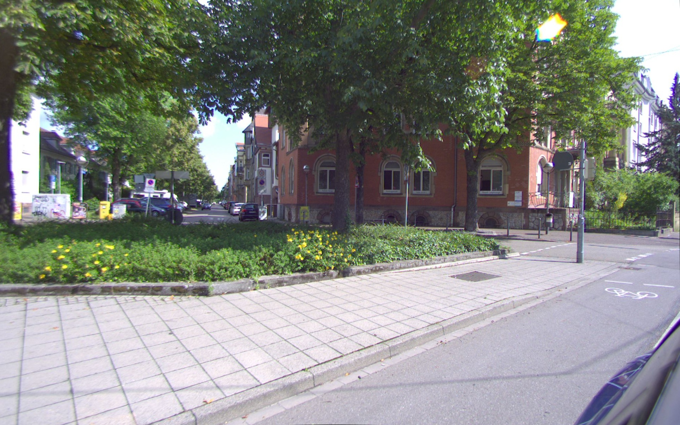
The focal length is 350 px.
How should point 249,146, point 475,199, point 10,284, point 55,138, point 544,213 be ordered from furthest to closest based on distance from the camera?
point 249,146 → point 55,138 → point 544,213 → point 475,199 → point 10,284

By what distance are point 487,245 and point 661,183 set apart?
21.3 meters

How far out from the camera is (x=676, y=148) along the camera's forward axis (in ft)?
93.3

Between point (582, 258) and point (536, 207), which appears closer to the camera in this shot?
point (582, 258)

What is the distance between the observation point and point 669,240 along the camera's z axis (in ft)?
55.9

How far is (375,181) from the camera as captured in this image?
2454 centimetres

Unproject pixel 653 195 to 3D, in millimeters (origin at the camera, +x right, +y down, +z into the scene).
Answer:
(21646, -864, 23920)

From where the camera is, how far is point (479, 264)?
9.25 metres

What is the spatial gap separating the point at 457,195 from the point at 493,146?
491 centimetres

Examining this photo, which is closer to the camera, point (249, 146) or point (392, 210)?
point (392, 210)

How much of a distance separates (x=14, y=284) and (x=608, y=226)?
25761 millimetres

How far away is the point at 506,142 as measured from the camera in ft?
64.1

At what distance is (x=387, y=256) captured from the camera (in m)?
7.83

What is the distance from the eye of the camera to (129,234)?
23.5ft

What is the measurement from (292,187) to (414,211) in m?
9.59

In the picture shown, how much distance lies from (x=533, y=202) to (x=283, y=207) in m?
18.8

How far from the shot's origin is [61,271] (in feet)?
16.0

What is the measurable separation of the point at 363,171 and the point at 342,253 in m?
18.4

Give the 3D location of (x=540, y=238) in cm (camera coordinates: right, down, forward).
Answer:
(987, 141, 1696)

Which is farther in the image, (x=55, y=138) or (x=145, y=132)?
(x=55, y=138)

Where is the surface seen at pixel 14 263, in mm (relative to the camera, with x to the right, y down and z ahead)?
(-4535, 746, 4971)

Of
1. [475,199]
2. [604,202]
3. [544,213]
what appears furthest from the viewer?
[604,202]

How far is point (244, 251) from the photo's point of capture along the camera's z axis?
19.6 ft
